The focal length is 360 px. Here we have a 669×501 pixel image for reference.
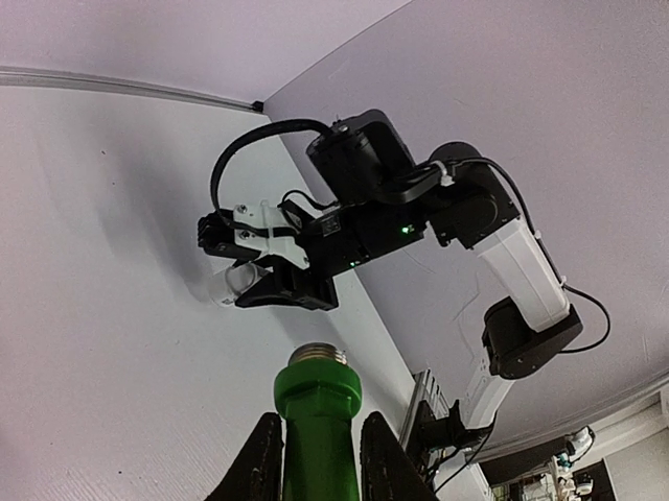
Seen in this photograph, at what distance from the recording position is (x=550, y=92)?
0.57m

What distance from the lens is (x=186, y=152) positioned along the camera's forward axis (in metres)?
0.47

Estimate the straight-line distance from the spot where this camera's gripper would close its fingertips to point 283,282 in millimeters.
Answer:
232

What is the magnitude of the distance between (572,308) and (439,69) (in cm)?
52.4

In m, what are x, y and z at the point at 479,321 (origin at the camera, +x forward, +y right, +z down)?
(0.722, 0.338, 0.172)

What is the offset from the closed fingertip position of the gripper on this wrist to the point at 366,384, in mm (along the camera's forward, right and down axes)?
(492, 70, 193)

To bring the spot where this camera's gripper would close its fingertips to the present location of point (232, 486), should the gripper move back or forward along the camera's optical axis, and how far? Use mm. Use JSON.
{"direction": "back", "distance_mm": 37}

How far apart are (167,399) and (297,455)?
0.27 meters

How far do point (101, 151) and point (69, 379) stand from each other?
0.25m

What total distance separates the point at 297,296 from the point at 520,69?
0.63 m

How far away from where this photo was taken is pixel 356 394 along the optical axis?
0.317 ft

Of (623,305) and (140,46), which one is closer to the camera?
(140,46)

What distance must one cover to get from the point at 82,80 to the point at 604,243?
3.111 feet

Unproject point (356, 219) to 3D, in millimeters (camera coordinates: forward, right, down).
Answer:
(305, 27, -21)

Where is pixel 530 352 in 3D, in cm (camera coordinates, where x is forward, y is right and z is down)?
(37.3, 25.1, 13.3)

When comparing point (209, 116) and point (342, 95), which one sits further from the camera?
point (342, 95)

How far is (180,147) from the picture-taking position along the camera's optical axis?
46.5 cm

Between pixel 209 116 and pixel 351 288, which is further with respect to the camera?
pixel 351 288

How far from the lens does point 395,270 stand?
75.6 cm

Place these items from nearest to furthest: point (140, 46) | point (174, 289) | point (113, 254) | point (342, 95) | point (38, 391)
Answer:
point (38, 391)
point (113, 254)
point (174, 289)
point (140, 46)
point (342, 95)

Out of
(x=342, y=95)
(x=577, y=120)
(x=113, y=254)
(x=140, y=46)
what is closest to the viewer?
(x=113, y=254)

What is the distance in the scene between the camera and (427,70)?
65.1cm

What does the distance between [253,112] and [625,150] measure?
31.84 inches

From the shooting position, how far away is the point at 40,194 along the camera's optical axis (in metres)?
0.26

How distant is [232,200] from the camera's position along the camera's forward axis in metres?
0.51

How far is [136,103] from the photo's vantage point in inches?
16.58

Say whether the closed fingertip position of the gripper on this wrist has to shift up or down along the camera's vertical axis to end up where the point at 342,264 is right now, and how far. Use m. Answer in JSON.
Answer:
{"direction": "up", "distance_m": 0.033}
